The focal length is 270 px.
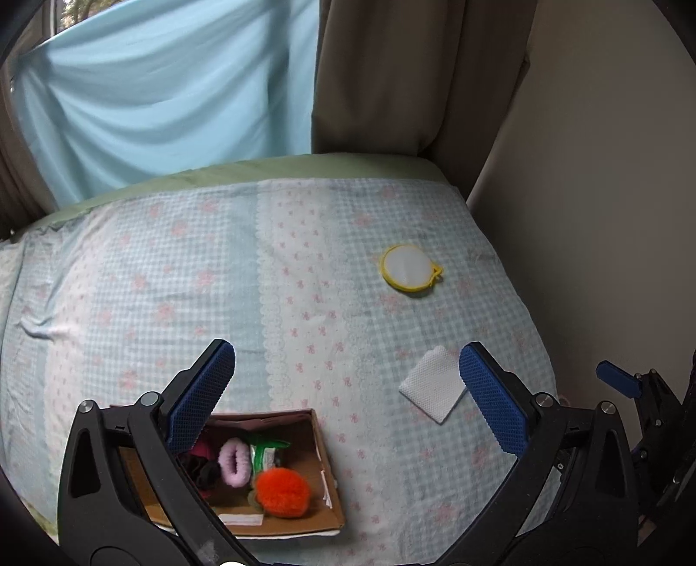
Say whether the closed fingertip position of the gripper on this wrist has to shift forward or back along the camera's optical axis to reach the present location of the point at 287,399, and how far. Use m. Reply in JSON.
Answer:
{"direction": "forward", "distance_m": 0.246}

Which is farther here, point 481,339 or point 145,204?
point 145,204

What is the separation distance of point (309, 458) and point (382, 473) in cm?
11.4

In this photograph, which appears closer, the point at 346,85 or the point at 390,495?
the point at 390,495

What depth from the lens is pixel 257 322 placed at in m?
0.440

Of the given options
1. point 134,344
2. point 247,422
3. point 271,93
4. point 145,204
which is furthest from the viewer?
point 271,93

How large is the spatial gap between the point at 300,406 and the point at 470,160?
83.9 centimetres

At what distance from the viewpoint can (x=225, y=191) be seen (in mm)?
597

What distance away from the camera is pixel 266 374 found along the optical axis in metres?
0.394

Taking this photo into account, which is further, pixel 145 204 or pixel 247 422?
pixel 145 204

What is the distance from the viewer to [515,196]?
26.37 inches

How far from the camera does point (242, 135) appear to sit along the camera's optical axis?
82.4 cm

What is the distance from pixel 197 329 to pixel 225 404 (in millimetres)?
143

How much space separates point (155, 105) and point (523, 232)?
1.242 meters

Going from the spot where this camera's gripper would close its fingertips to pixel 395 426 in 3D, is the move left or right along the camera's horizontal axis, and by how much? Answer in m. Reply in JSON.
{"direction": "right", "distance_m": 0.075}

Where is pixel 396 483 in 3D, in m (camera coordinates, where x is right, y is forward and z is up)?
(0.073, 0.306, -0.332)

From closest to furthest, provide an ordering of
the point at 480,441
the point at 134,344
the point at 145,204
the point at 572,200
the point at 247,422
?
1. the point at 247,422
2. the point at 480,441
3. the point at 134,344
4. the point at 572,200
5. the point at 145,204

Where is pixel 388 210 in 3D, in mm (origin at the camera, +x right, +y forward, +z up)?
(94, 615, 133)

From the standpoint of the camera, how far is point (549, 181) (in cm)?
53.3

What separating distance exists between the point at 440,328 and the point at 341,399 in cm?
21.7

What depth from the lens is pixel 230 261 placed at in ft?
1.637

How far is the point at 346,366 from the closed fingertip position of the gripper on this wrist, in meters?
0.311

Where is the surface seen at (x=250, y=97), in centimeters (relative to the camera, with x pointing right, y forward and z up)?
(-32.3, 71.3, 55.7)

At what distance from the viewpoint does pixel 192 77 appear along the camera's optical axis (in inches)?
22.80

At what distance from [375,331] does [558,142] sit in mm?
644

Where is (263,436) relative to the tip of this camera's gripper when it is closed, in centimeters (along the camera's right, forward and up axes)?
(-12.5, 19.3, -21.4)

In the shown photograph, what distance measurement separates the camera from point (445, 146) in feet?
2.453
